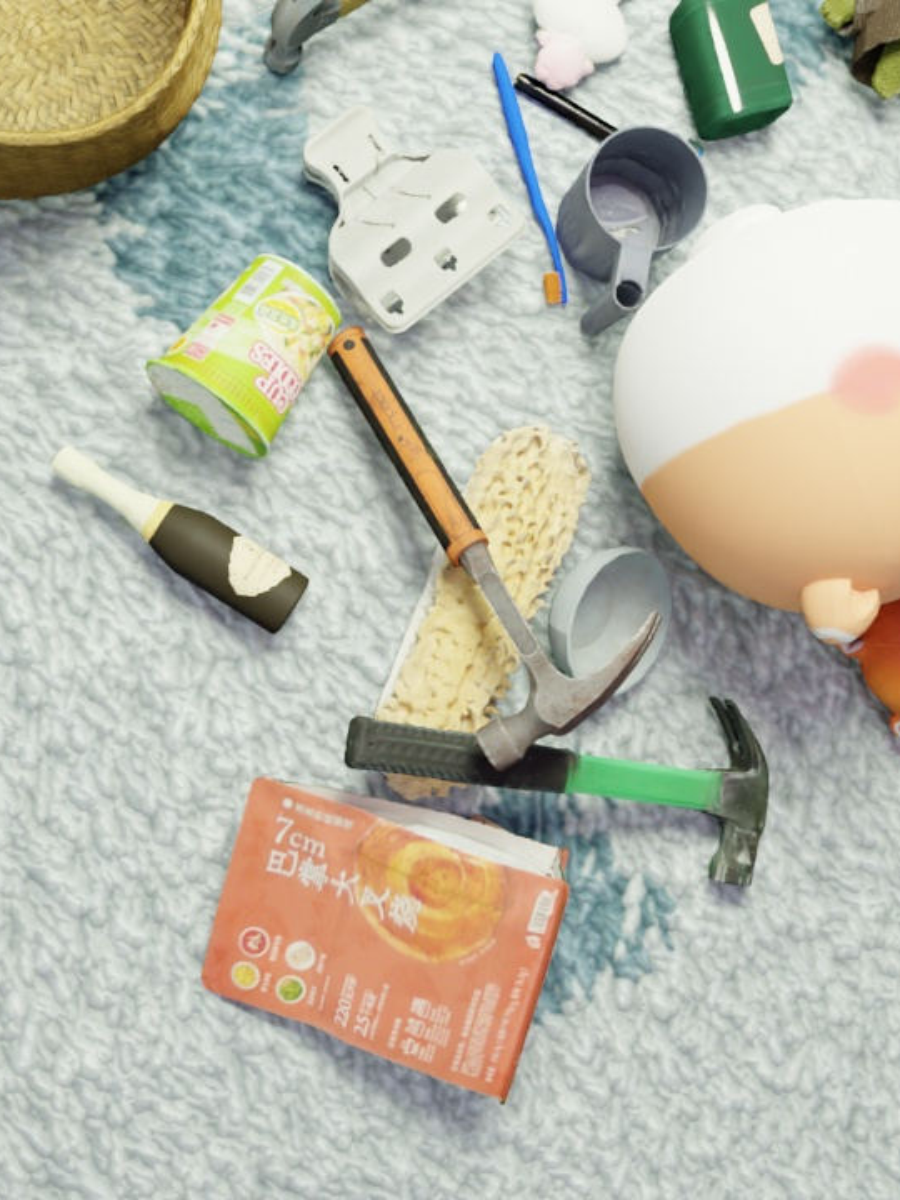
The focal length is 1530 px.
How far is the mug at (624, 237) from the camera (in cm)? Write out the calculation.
Opposite edges: (700, 158), (580, 328)
Real size parallel to the image plane ≈ 14.2 cm
Size in the image = √((700 − 580)² + (328 − 158)²) = 208 px
Distance = focal length × real size ÷ size in the image = 1530 × 14.2 ÷ 208 = 104.5 cm
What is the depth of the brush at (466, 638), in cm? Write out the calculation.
Opposite edges: (551, 430), (402, 797)
Real size parallel to the image plane ≈ 27.2 cm
Size in the image = √((551 − 402)² + (797 − 430)²) = 396 px
Distance = focal length × real size ÷ size in the image = 1530 × 27.2 ÷ 396 = 105.1 cm
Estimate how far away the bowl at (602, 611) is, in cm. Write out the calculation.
Opposite edges: (620, 546), (620, 693)
Real size parallel to the image plane ≈ 10.2 cm
Size in the image = 693 − 546 = 147 px
Distance = focal length × real size ÷ size in the image = 1530 × 10.2 ÷ 147 = 106.2 cm
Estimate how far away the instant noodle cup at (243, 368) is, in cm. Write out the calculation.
Opposite edges: (321, 286), (192, 424)
Real size parallel to the image plane ≈ 12.5 cm
Size in the image = √((321 − 192)² + (424 − 286)²) = 189 px
Distance = focal length × real size ÷ size in the image = 1530 × 12.5 ÷ 189 = 101.2 cm
